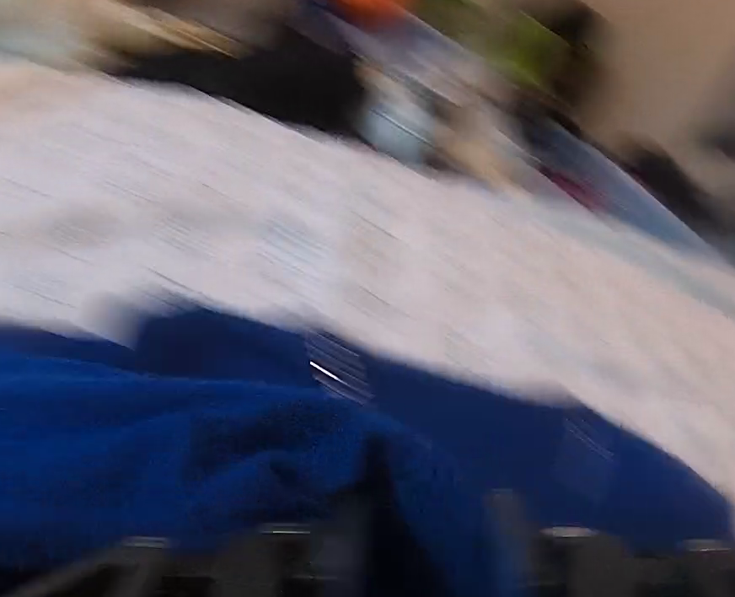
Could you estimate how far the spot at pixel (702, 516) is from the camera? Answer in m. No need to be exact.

Approx. 0.36 metres

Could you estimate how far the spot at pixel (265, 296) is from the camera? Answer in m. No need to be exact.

Approx. 0.39 metres

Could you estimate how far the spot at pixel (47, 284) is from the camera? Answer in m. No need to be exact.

Approx. 0.32 metres

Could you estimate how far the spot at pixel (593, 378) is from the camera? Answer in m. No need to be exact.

Approx. 0.45 metres

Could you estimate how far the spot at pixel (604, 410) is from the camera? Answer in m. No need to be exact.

Approx. 0.42 metres

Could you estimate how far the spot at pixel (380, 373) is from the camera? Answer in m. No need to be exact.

Approx. 0.36 metres

